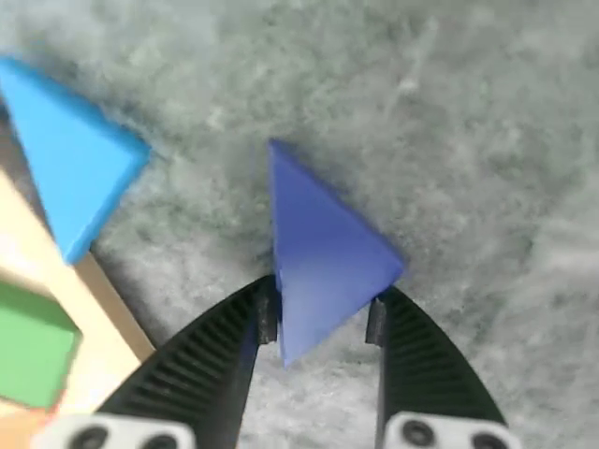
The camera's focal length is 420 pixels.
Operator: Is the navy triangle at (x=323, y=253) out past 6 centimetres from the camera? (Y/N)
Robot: Y
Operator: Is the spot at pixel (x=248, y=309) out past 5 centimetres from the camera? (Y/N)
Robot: Y
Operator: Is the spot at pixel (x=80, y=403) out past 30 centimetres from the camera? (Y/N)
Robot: N
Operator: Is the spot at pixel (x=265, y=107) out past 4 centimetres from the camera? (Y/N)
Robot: Y
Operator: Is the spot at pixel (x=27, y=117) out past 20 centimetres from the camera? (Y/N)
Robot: N
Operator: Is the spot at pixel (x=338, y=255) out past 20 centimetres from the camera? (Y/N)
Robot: N
